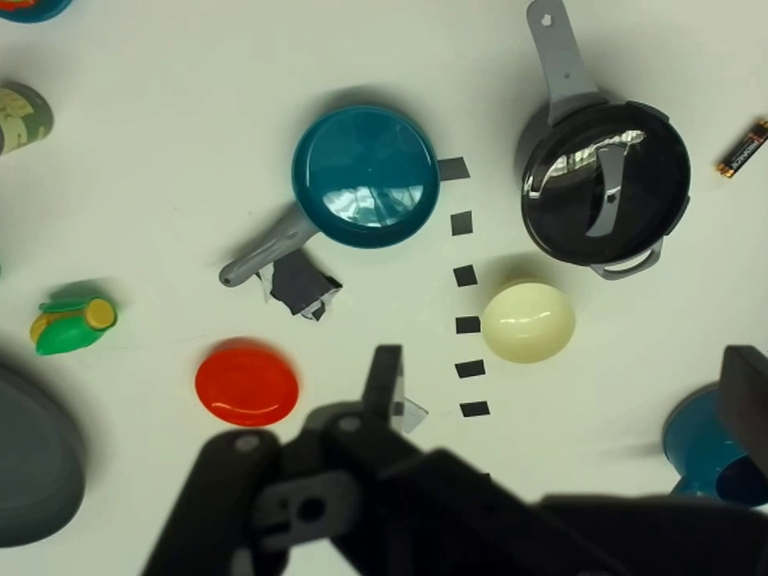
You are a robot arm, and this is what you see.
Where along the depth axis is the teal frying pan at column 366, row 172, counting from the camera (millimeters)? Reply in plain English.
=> The depth of the teal frying pan at column 366, row 172 is 470 millimeters.
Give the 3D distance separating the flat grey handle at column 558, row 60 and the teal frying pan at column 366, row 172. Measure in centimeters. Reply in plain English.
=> As the crow flies, the flat grey handle at column 558, row 60 to the teal frying pan at column 366, row 172 is 17.5 centimeters.
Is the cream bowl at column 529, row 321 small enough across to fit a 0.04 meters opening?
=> no
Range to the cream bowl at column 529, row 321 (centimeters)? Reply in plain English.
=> The cream bowl at column 529, row 321 is at a depth of 52.0 centimeters.
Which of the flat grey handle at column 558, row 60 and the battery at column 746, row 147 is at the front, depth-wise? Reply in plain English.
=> Looking at the flat grey handle at column 558, row 60 and the battery at column 746, row 147, what sits nearer the lens is the flat grey handle.
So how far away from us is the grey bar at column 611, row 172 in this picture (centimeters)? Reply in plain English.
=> In this image, the depth of the grey bar at column 611, row 172 is roughly 38.0 centimeters.
